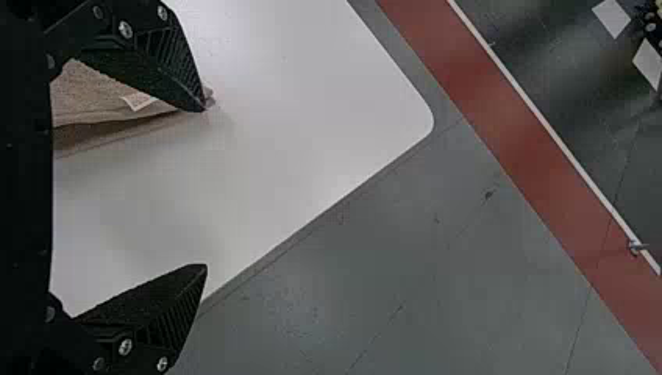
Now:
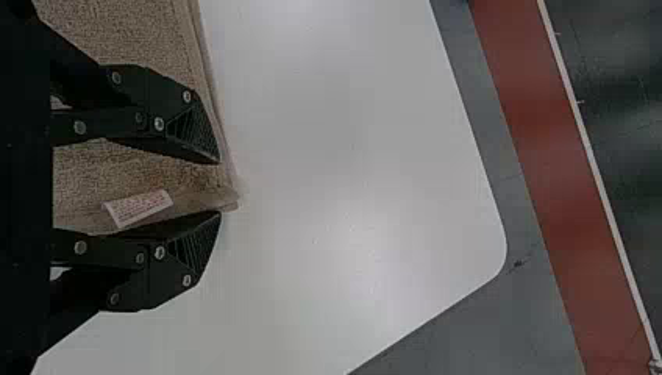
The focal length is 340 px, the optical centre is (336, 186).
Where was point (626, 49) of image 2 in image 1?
out of view
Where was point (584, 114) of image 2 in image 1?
[500, 54]
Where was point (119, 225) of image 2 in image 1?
[134, 109]
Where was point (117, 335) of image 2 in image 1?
[156, 191]
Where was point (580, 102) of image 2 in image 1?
[491, 44]
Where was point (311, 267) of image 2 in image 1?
[281, 139]
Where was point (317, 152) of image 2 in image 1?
[259, 64]
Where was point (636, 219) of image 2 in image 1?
[574, 128]
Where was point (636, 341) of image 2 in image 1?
[610, 230]
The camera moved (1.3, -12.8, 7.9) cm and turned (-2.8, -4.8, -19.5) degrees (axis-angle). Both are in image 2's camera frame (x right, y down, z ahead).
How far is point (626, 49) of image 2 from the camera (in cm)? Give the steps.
In image 1: out of view, so can't triangulate
Estimated depth ≈ 314.6 cm
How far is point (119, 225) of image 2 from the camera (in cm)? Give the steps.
In image 1: (134, 109)
Lens distortion: small
Corrected for the turn = (134, 109) rotated by (2.8, 4.8, 19.5) degrees = (206, 38)
Disparity in y = 38 − 225 = -187 px
Pixels from centre = 38 − 186 = -148 px
Depth = (focal length × move down − pixels from centre × move ahead) / disparity = (340 × (-12.8) − (-148) × 7.9) / (-187) = (-4352 − (-1169.2)) / (-187) = -3182.8 / (-187) = 17.0 cm
